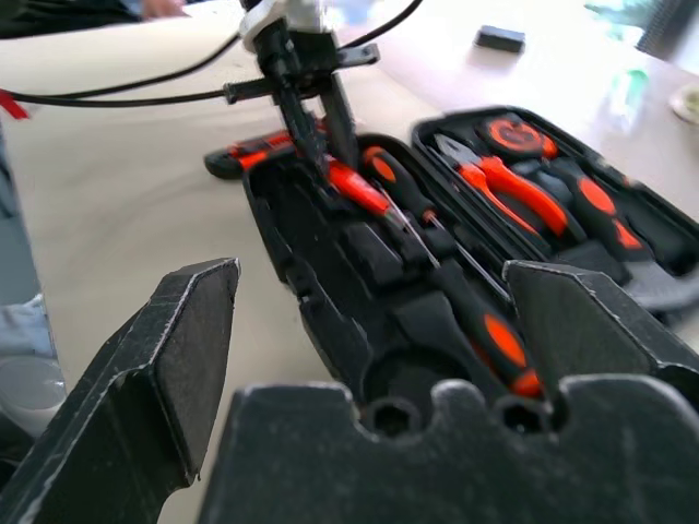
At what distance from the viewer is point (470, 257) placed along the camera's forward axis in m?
0.280

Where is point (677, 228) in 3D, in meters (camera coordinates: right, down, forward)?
(0.234, -0.021, 0.297)

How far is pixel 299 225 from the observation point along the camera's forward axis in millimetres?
301

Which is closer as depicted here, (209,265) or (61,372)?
(209,265)

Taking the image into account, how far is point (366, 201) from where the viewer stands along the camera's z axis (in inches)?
11.97

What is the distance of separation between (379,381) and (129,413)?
17.6 centimetres

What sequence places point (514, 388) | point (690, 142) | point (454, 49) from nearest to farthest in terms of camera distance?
1. point (514, 388)
2. point (690, 142)
3. point (454, 49)

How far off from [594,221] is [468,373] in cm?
16.4

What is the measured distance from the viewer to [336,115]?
31.3cm

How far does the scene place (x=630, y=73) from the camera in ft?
1.691

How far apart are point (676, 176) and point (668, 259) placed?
0.150 meters

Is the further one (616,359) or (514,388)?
(514,388)

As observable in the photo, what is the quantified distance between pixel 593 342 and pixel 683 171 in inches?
16.79

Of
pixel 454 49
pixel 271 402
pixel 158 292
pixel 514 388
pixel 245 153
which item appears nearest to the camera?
pixel 271 402

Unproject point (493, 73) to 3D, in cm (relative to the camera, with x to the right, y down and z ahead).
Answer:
(16.9, -21.3, 48.5)

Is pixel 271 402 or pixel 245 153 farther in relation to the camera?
pixel 245 153

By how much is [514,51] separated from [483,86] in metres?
0.128

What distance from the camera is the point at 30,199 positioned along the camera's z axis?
32.4 cm

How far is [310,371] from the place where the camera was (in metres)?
0.241

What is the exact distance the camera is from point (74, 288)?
0.272 m

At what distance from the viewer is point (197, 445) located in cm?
6.8

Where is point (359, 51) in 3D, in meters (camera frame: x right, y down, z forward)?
(0.010, -0.152, 0.310)
